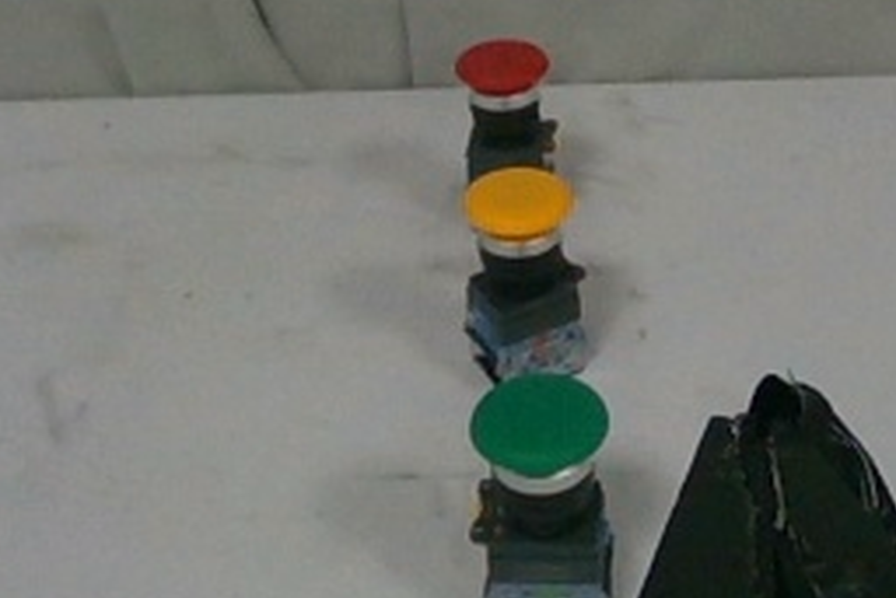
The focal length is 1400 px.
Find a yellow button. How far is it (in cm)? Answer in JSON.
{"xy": [516, 204], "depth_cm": 47.5}
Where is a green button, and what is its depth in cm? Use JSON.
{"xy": [537, 421], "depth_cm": 37.8}
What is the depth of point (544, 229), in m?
0.466
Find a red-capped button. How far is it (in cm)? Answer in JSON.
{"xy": [498, 64], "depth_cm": 56.2}
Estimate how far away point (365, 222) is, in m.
0.599
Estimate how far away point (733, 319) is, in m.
0.536
